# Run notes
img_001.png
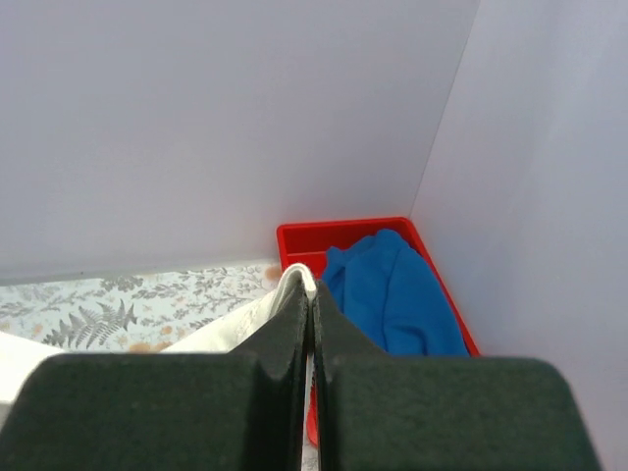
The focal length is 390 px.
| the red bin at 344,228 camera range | 82 cm |
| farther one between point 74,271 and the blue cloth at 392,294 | point 74,271 |
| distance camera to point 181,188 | 70 cm |
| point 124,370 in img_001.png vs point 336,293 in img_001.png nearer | point 124,370 in img_001.png |
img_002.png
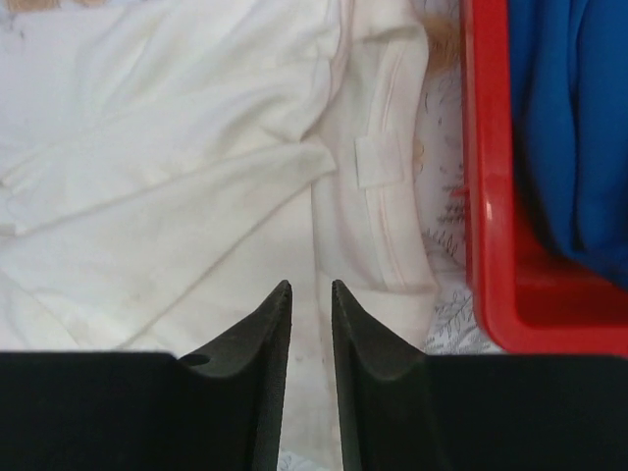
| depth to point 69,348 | 25 cm |
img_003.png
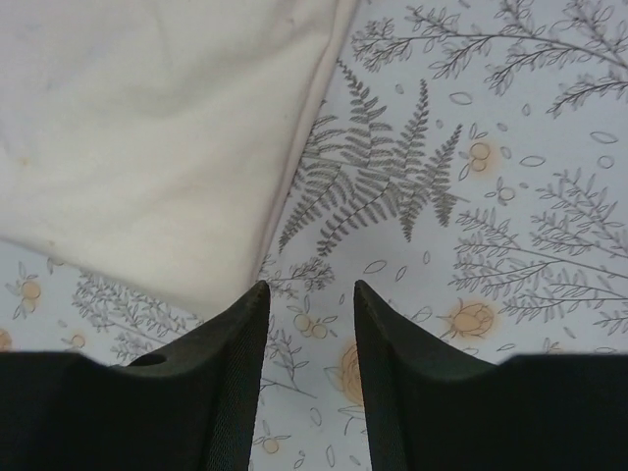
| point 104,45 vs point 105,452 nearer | point 105,452 |
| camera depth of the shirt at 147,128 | 19 cm |
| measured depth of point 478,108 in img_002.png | 16 cm |
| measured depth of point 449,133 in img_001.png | 67 cm |
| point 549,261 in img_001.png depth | 47 cm |
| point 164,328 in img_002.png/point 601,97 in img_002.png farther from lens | point 164,328 in img_002.png |
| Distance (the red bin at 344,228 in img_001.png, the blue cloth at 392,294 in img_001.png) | 20 cm |
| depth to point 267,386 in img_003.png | 22 cm |
